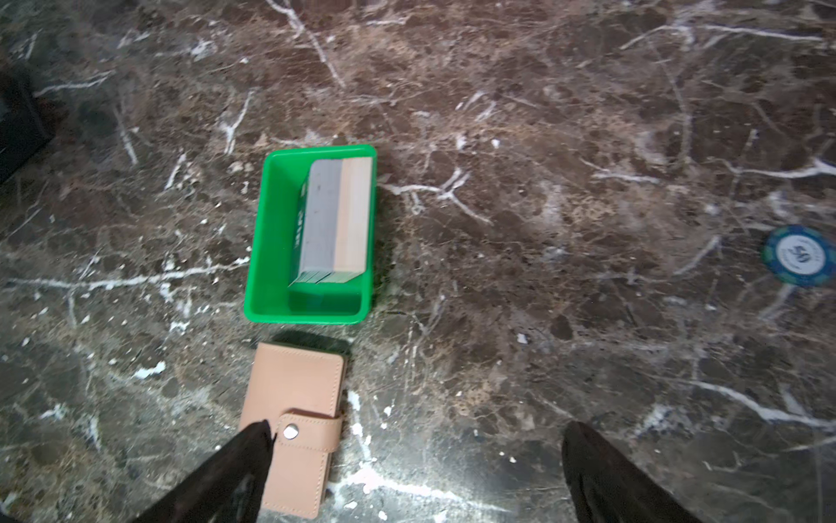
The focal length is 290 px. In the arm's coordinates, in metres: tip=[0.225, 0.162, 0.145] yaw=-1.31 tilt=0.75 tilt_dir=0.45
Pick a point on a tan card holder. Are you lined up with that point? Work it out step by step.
Tan card holder: at (297, 376)
Where the gripper would land if lowered vertically: (442, 391)
Error right in the image ≈ -0.109 m
Error up in the image ≈ 0.010 m
Image right, in the arm's axes = (cos(yaw), sin(yaw)) = (cos(-1.31), sin(-1.31)) = (0.258, -0.966)
Image up, in the arm's axes = (-sin(yaw), cos(yaw)) = (0.966, 0.258)
Move = error right × image right + error up × image up = -0.109 × (0.258, -0.966) + 0.010 × (0.966, 0.258) = (-0.018, 0.108) m
New position = tip + move = (0.225, 0.162) + (-0.018, 0.108) = (0.207, 0.270) m
Distance to move = √((-0.018)² + 0.108²) = 0.109 m
Lined up (within 0.02 m)? 0.109 ≥ 0.02, so no
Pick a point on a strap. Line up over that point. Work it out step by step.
Strap: at (318, 431)
Where the gripper would land if lowered vertically: (442, 391)
Error right in the image ≈ -0.089 m
Error up in the image ≈ -0.025 m
Image right, in the arm's axes = (cos(yaw), sin(yaw)) = (cos(-1.31), sin(-1.31)) = (0.258, -0.966)
Image up, in the arm's axes = (-sin(yaw), cos(yaw)) = (0.966, 0.258)
Move = error right × image right + error up × image up = -0.089 × (0.258, -0.966) + (-0.025) × (0.966, 0.258) = (-0.047, 0.080) m
New position = tip + move = (0.225, 0.162) + (-0.047, 0.080) = (0.178, 0.242) m
Distance to move = √((-0.047)² + 0.080²) = 0.093 m
Lined up before the move (within 0.02 m)? 0.093 ≥ 0.02, so no
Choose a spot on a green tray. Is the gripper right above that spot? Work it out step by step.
Green tray: at (277, 302)
Where the gripper would land if lowered vertically: (442, 391)
Error right in the image ≈ -0.134 m
Error up in the image ≈ 0.066 m
Image right, in the arm's axes = (cos(yaw), sin(yaw)) = (cos(-1.31), sin(-1.31)) = (0.258, -0.966)
Image up, in the arm's axes = (-sin(yaw), cos(yaw)) = (0.966, 0.258)
Move = error right × image right + error up × image up = -0.134 × (0.258, -0.966) + 0.066 × (0.966, 0.258) = (0.029, 0.146) m
New position = tip + move = (0.225, 0.162) + (0.029, 0.146) = (0.254, 0.308) m
Distance to move = √(0.029² + 0.146²) = 0.149 m
Lined up (within 0.02 m)? 0.149 ≥ 0.02, so no
